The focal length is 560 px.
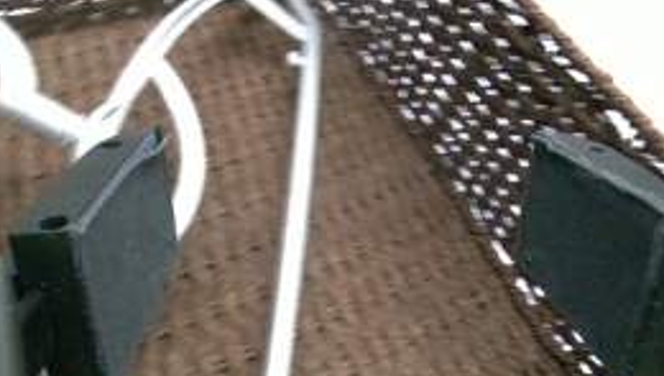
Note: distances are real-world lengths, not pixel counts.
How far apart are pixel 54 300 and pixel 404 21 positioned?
280 millimetres

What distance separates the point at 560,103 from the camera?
0.806ft

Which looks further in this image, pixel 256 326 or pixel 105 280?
pixel 256 326

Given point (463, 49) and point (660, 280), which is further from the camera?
point (463, 49)

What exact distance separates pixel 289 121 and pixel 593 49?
10.99 inches

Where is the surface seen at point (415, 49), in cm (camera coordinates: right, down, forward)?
(4.7, -7.8, 32.1)

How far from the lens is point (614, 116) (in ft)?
0.74

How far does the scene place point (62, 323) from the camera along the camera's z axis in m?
0.08

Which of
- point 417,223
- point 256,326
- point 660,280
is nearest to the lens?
point 660,280

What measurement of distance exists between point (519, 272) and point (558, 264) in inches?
7.92

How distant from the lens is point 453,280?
0.29 m

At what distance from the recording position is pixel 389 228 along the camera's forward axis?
0.30 m

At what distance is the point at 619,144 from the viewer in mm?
226

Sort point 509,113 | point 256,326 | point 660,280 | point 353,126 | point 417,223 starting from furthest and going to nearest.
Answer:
point 353,126 > point 417,223 > point 509,113 > point 256,326 > point 660,280

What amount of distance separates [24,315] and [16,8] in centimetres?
30.0

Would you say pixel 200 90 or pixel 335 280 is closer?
pixel 335 280

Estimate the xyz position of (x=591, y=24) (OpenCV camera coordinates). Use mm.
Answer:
(218, -137, 480)

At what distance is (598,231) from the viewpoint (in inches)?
3.71

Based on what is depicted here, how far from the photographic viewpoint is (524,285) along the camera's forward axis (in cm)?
29.4

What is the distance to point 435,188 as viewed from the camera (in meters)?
0.33

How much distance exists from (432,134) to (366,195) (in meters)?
0.06

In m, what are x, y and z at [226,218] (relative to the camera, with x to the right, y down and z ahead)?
(-0.053, 0.016, 0.277)

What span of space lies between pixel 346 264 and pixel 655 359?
0.20 m
